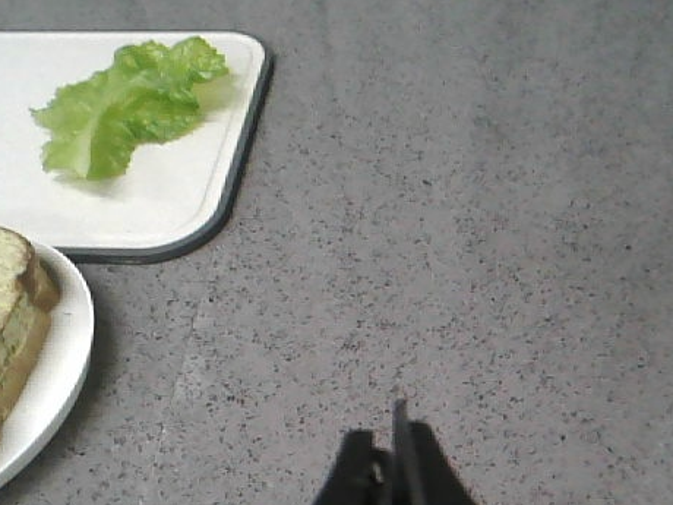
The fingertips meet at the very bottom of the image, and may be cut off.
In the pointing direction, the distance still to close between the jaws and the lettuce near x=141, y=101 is 15.5 in.
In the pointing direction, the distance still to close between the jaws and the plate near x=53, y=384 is 8.4 in.
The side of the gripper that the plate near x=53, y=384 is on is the left.
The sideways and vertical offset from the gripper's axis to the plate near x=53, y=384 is 6.3 in to the left and 3.8 in down.
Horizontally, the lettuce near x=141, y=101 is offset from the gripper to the left.
